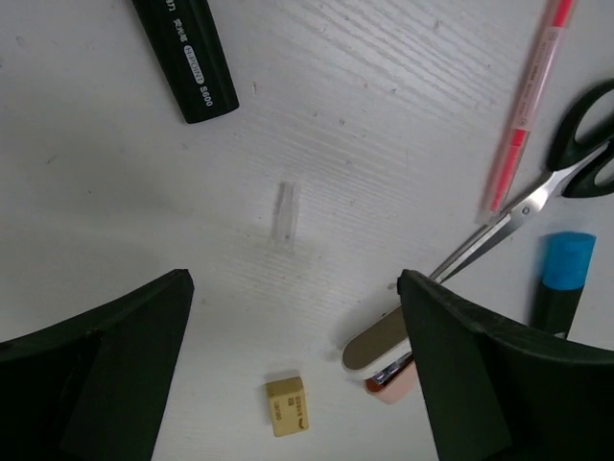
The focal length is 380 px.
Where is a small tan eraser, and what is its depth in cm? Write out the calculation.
Pixel: (287, 407)
Endpoints: (270, 410), (305, 403)
Size in the image = sqrt((305 - 270)^2 + (410 - 403)^2) = 36 px
Physical size ≈ 2.1 cm
Distance = focal length * physical size / size in the image = 380 * 2.1 / 36 = 22.2 cm
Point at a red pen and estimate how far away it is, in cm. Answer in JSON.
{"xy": [526, 106], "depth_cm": 19.2}
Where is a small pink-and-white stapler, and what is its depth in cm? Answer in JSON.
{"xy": [385, 356], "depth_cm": 20.2}
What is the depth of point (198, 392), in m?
0.217
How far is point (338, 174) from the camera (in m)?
0.187
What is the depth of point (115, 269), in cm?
18.1
